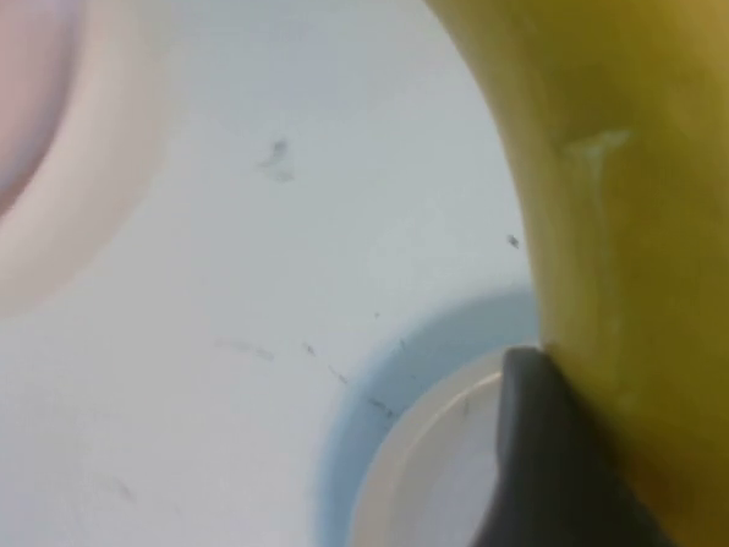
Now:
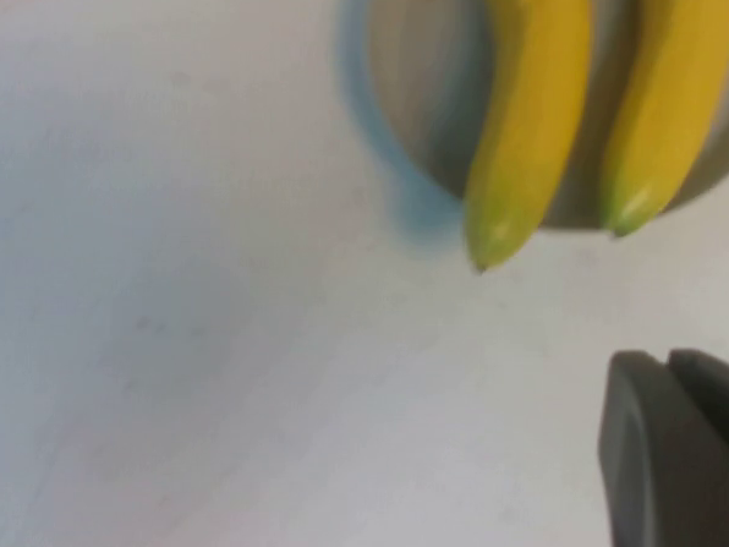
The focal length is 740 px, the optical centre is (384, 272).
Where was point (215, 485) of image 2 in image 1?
out of view
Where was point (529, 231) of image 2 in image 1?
out of view
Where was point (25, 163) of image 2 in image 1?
out of view
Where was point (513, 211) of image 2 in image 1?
out of view
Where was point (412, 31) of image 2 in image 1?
[398, 513]
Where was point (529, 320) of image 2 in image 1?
out of view
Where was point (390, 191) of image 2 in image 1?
out of view
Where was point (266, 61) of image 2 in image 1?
[225, 487]
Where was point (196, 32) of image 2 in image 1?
[154, 425]
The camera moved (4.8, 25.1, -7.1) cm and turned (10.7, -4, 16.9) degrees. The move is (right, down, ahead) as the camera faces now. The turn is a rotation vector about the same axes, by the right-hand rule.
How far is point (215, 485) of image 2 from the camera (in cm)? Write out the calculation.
Match in image 1: out of view, so can't triangulate
Estimated depth ≈ 30.6 cm
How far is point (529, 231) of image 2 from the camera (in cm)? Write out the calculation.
Match in image 1: out of view, so can't triangulate
Estimated depth ≈ 28.9 cm
